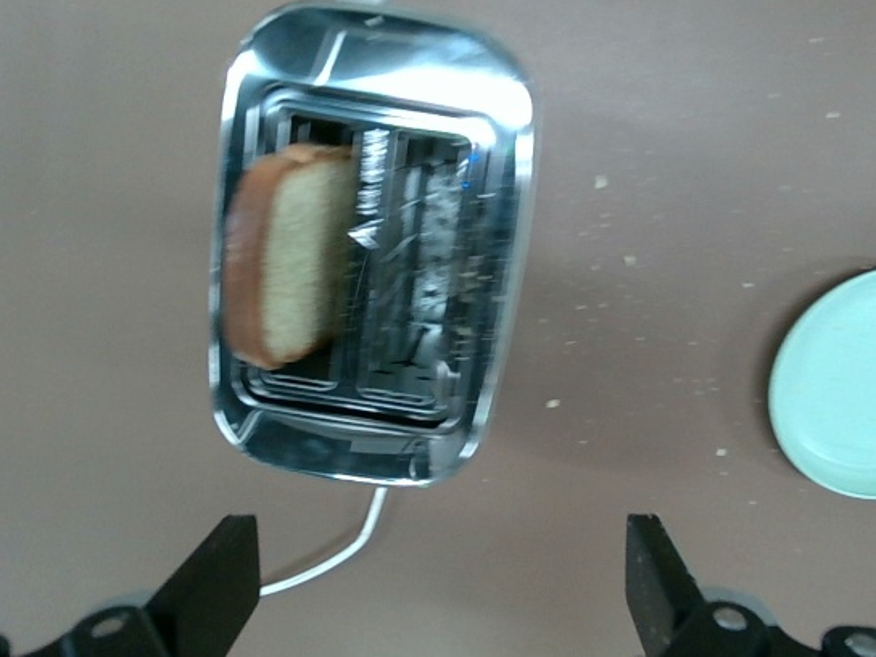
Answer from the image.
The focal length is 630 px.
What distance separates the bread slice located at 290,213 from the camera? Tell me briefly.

Maybe 28.4 cm.

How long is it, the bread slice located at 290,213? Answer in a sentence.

It's about 10.8 cm long.

